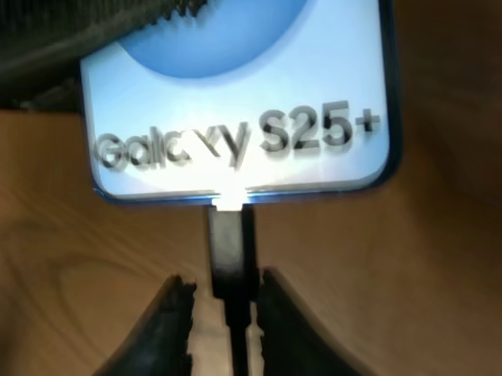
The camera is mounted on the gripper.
If I wanted my jaws lined up with the phone, how far would I slide sideways? (Unit: centimetres)
right 0.6 cm
Teleop question: on the wrist feed, do I drive up or down to aim at the phone?
up
